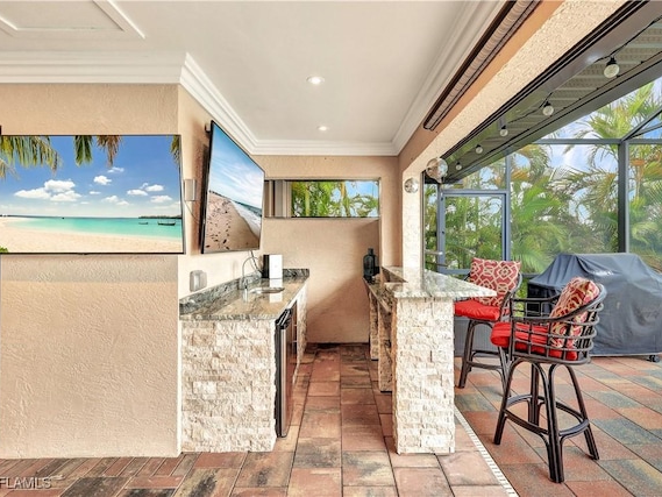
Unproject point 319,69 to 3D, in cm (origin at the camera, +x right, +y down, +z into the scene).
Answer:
(-7, -119, 219)

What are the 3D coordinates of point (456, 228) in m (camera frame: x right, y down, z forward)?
(1.76, -0.27, 4.52)

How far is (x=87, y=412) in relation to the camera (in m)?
2.12

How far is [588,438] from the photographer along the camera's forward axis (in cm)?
194

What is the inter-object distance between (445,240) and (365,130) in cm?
192

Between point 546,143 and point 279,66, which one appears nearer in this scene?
point 279,66

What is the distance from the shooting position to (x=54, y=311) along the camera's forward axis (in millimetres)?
2140

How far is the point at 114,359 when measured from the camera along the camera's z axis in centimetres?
213

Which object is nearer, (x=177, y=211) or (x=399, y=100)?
(x=177, y=211)

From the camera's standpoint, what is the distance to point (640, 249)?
4759mm

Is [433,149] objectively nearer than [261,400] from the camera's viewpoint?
No

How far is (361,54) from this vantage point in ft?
6.54

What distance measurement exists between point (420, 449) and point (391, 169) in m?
2.94

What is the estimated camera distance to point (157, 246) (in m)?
2.07

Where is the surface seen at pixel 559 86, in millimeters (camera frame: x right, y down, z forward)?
(1508, -1066, 2116)

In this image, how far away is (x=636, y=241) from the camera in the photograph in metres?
4.75

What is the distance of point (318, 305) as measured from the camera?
14.4ft

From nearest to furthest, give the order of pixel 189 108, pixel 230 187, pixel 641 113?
pixel 189 108, pixel 230 187, pixel 641 113

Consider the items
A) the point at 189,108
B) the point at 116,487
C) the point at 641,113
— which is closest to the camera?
the point at 116,487

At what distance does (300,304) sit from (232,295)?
2.94ft

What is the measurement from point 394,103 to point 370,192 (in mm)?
1600

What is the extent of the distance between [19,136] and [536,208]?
5.72 metres

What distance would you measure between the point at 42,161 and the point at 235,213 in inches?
48.5
